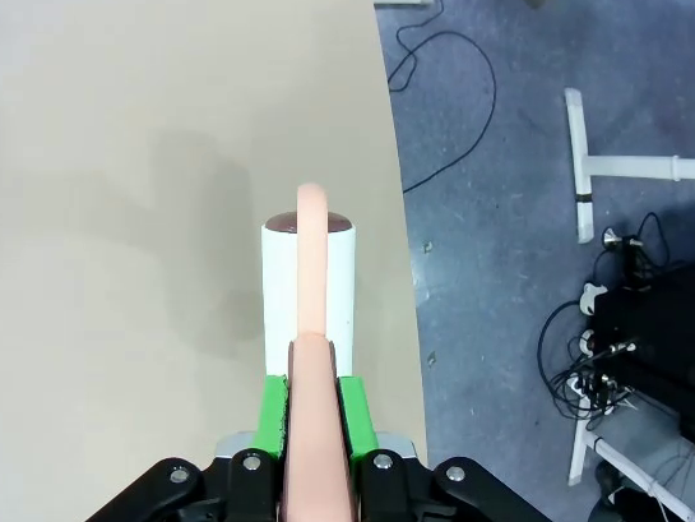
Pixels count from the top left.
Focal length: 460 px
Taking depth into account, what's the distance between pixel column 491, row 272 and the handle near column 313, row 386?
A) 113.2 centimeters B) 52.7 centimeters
A)
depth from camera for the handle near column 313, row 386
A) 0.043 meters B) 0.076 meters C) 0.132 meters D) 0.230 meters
C)
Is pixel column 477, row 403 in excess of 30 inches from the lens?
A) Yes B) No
A)
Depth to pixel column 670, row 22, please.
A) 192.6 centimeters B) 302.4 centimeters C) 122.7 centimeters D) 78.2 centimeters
C)
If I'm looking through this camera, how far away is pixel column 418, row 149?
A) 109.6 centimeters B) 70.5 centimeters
A)
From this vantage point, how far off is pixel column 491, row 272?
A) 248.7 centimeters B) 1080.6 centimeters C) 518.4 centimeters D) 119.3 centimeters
D)
